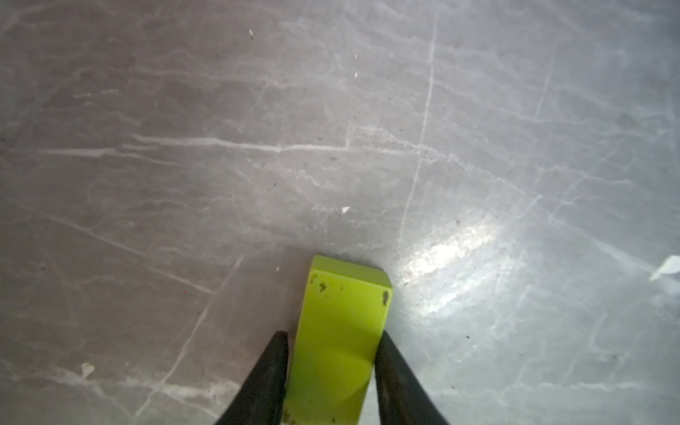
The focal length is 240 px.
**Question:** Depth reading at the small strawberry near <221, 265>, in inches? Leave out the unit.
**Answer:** not in view

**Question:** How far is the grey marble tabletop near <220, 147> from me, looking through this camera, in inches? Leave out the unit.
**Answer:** 3.7

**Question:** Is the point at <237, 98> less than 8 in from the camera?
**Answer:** yes

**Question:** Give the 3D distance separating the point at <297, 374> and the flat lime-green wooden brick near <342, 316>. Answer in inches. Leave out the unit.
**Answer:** 1.1

